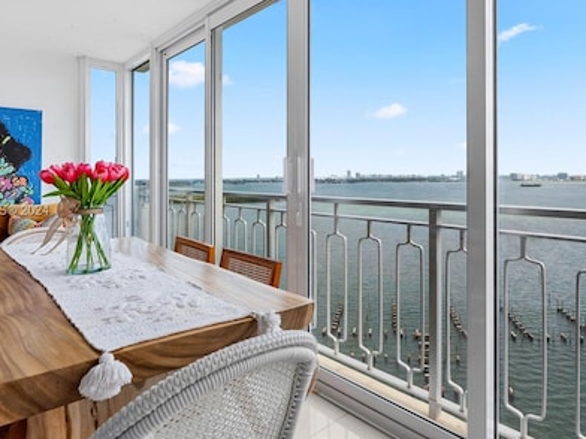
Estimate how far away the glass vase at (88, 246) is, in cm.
162.4
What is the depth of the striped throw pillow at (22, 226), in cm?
387.9
